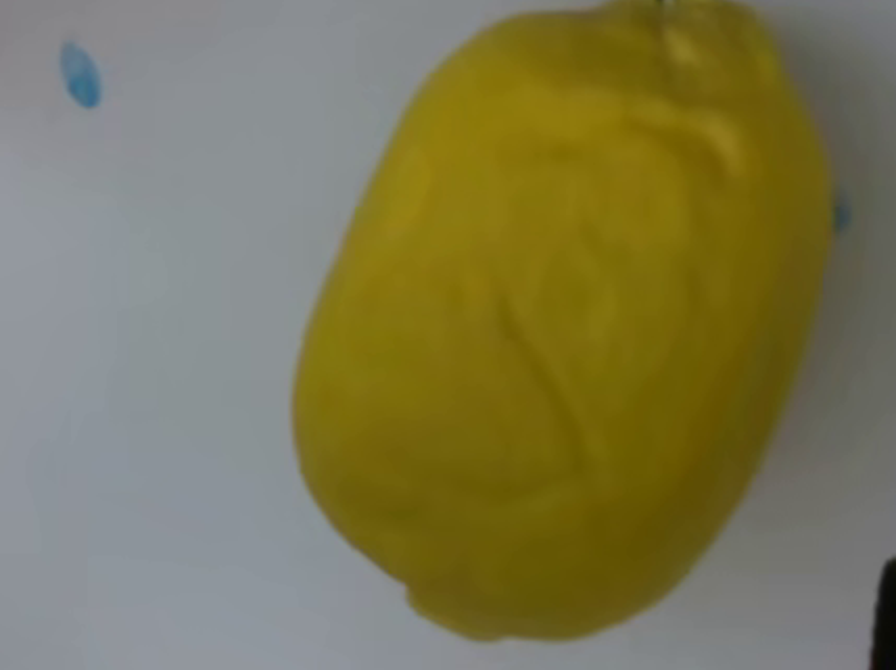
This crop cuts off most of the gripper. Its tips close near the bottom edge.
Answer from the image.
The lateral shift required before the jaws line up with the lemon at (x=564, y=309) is 2cm to the right.
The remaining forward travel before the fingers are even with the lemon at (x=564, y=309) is 4cm.
